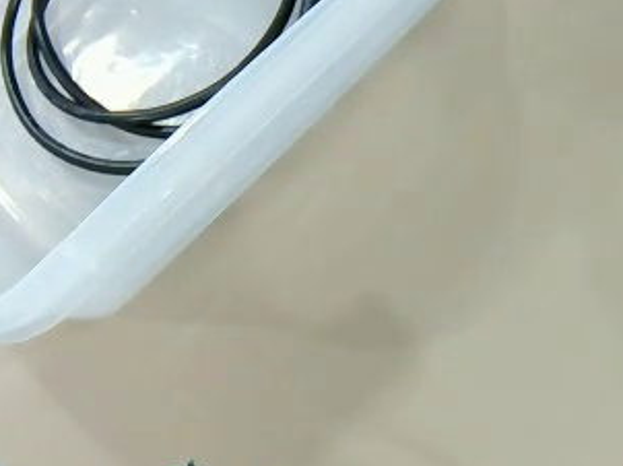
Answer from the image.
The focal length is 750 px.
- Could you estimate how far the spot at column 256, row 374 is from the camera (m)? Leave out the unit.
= 0.320
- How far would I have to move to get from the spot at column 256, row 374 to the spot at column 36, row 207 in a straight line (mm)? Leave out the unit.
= 129
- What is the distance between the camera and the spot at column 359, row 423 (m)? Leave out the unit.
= 0.311
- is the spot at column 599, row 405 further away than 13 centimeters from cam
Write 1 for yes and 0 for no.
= 1
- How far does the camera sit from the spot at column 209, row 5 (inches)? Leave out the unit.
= 13.9
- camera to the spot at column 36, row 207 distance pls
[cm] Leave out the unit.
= 33.6
